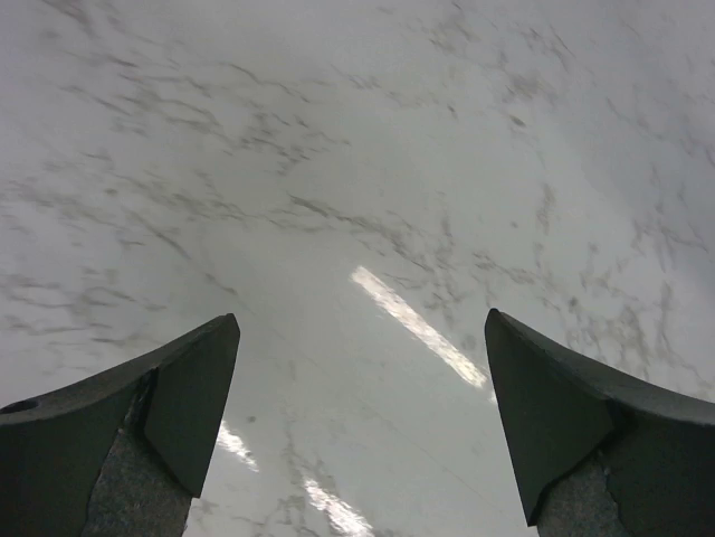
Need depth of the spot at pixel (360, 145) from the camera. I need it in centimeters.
Somewhere near 30.6 centimeters.
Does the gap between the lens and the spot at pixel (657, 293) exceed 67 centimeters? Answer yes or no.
no
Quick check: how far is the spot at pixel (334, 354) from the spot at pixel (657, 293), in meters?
Straight line: 0.283 meters.
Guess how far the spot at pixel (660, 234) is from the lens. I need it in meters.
0.373 meters.
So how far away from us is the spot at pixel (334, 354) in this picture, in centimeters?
That's 29.8 centimeters.
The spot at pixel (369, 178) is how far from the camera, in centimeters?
30.7 centimeters.
